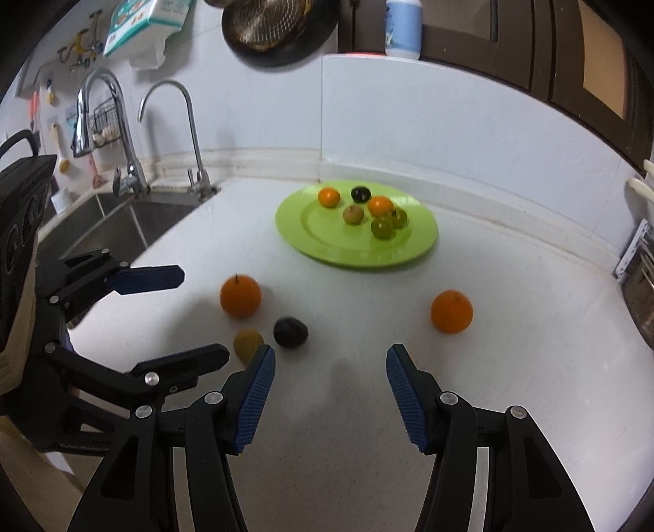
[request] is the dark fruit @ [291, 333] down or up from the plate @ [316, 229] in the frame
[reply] down
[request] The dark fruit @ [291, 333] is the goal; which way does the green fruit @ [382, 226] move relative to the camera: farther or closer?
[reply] closer
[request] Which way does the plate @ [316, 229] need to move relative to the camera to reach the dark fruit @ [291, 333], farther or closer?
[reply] closer
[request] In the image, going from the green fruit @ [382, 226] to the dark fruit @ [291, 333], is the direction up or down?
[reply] down
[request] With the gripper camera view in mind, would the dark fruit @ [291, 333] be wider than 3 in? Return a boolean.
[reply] False
